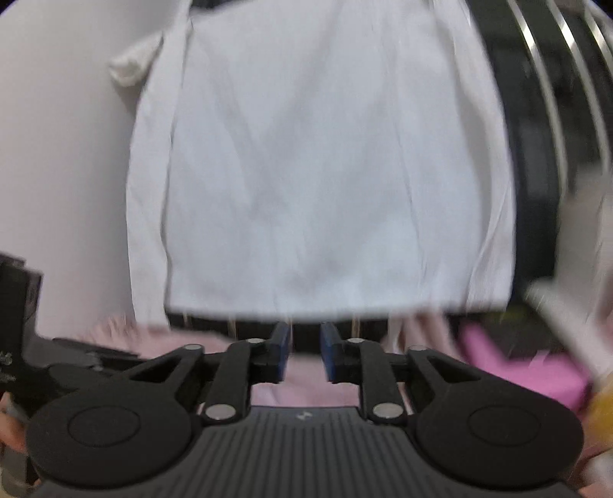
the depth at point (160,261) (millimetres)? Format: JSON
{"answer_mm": 536}

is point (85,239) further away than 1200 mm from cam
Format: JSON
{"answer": false}

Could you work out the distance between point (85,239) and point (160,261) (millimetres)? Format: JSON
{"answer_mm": 293}

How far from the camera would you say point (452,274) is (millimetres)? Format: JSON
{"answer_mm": 342}

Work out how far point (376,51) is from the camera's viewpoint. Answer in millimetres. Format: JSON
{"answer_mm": 366}

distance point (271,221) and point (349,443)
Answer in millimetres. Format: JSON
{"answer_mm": 434}

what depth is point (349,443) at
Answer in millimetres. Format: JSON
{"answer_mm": 47}

